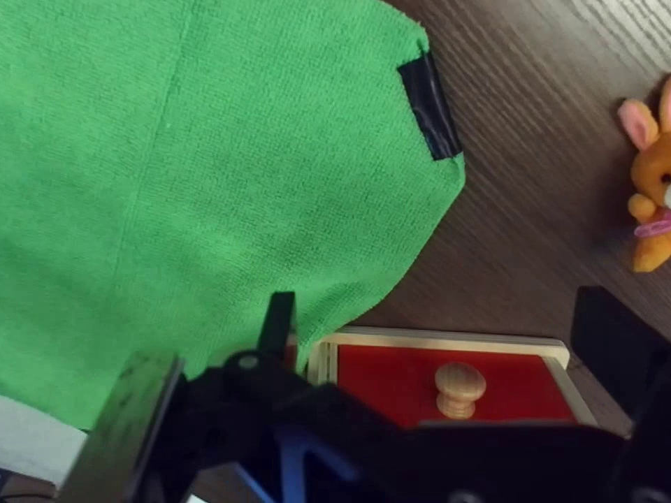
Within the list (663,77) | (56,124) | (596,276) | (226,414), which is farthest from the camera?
(596,276)

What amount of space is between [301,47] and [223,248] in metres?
0.111

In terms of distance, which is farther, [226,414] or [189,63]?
[189,63]

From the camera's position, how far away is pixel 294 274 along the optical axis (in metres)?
0.277

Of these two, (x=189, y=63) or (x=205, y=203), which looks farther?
(x=205, y=203)

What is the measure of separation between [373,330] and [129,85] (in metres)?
0.179

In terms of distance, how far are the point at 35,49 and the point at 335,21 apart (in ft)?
0.449

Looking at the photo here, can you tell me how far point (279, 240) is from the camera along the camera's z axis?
0.273 metres

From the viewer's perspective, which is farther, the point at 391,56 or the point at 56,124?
the point at 56,124

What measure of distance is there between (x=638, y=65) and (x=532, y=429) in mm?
208

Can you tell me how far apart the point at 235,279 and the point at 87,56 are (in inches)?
5.02

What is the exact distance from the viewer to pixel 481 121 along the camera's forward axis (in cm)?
24.3

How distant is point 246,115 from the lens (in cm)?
24.5

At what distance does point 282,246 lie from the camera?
27.4 cm

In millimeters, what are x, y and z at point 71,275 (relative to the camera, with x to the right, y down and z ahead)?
(-145, 13, 288)

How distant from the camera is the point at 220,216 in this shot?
270 mm

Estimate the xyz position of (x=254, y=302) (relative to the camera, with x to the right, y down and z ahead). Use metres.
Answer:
(-0.044, 0.028, 0.282)

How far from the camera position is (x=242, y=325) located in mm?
290

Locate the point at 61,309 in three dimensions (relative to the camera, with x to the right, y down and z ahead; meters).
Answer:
(-0.156, 0.033, 0.299)

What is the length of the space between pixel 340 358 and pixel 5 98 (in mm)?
210

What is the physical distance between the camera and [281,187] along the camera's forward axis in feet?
0.853

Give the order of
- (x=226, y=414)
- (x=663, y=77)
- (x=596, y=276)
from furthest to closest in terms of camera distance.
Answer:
(x=596, y=276) > (x=663, y=77) > (x=226, y=414)

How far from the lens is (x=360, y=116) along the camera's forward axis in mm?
242
